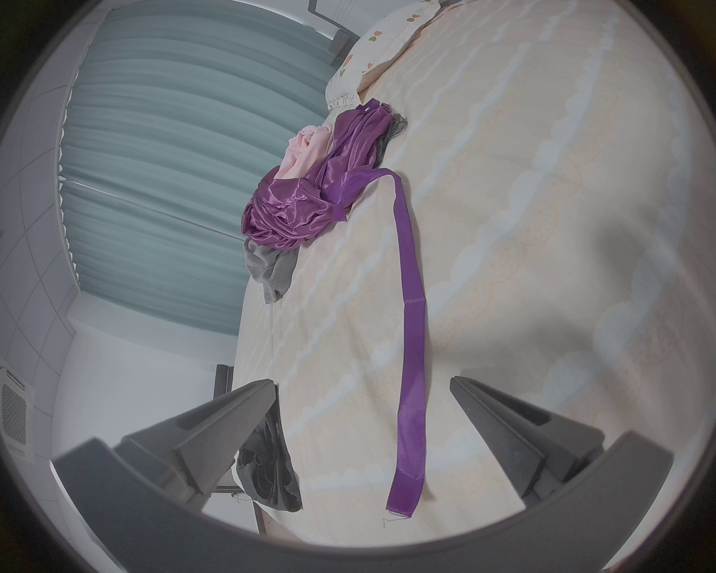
* **point 184,307 distance to camera:** 1.916 m
* **point 438,400 distance to camera:** 0.092 m
* **point 225,291 distance to camera:** 1.952 m
* **point 333,325 distance to camera:** 0.204 m
